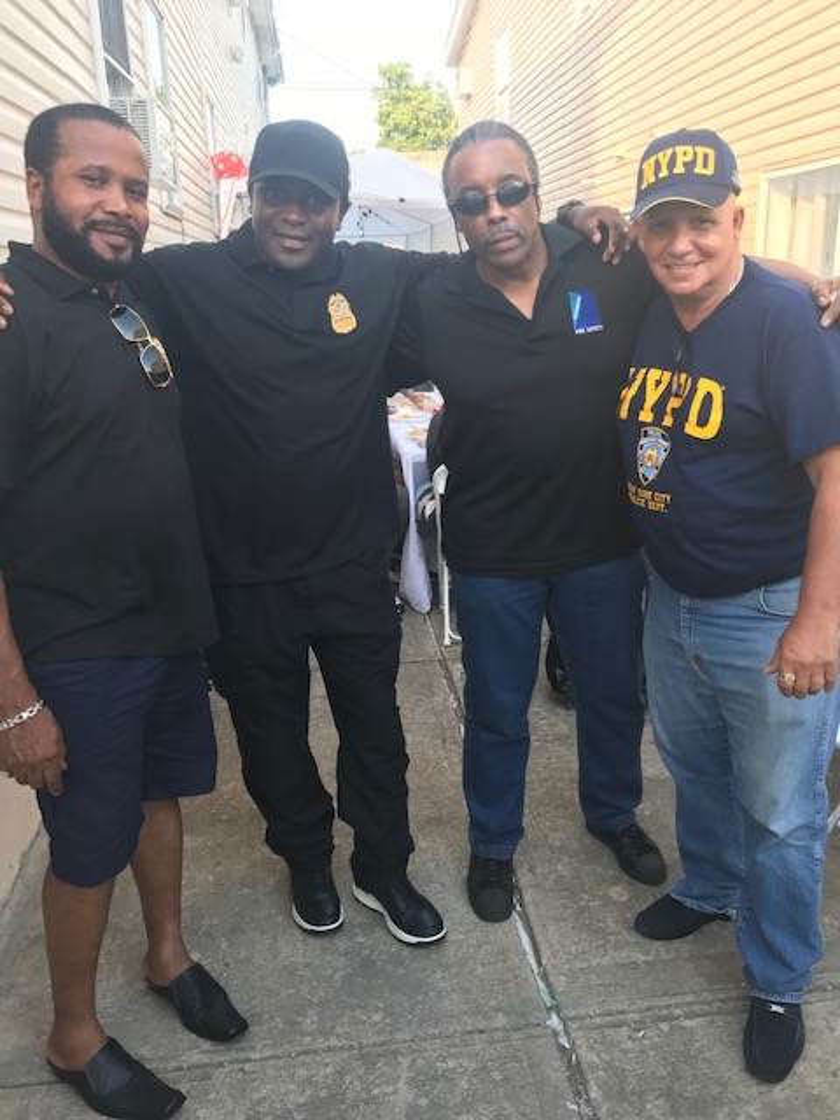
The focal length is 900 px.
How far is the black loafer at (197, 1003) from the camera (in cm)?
194.9
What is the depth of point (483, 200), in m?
1.564
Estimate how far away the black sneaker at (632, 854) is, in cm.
233.7
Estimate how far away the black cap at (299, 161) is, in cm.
160.0
